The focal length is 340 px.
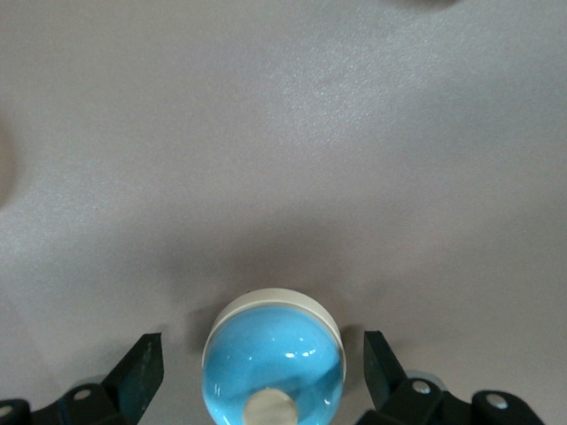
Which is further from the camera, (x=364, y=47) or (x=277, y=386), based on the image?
(x=364, y=47)

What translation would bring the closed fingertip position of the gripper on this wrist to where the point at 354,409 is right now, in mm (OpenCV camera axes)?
(44, 35, 0)

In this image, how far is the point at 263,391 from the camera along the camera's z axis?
4.63 inches

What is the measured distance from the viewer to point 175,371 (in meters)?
0.162

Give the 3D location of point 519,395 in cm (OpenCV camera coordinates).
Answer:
(11.2, 8.7, 16.2)

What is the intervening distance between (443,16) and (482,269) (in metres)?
0.111

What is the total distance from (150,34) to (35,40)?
0.049 metres

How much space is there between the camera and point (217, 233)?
0.503 feet

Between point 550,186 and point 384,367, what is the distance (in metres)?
0.110

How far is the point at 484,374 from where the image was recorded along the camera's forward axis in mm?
161

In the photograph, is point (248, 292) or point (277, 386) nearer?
point (277, 386)

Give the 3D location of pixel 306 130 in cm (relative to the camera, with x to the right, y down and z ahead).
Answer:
(0.9, -3.6, 14.7)

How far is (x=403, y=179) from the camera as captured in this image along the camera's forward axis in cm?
15.0

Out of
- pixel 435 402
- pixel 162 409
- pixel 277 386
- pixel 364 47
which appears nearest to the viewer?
pixel 435 402

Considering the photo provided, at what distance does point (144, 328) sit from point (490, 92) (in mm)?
186

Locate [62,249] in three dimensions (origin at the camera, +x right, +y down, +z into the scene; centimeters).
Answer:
(-10.2, 1.6, 15.5)

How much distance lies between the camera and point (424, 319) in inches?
6.21

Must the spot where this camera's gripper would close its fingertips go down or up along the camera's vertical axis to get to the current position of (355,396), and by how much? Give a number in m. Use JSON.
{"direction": "down", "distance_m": 0.028}

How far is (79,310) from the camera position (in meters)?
0.158

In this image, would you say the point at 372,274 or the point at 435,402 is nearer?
the point at 435,402

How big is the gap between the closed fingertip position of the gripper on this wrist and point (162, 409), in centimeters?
6.0

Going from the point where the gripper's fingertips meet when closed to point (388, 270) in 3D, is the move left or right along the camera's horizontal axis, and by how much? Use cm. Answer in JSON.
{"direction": "right", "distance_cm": 5.7}

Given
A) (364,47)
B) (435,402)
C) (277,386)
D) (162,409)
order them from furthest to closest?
(162,409)
(364,47)
(277,386)
(435,402)

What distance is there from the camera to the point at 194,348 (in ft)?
0.525

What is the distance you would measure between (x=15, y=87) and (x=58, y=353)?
0.400 feet

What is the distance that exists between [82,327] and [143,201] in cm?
6.7

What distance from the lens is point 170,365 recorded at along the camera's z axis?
161 mm
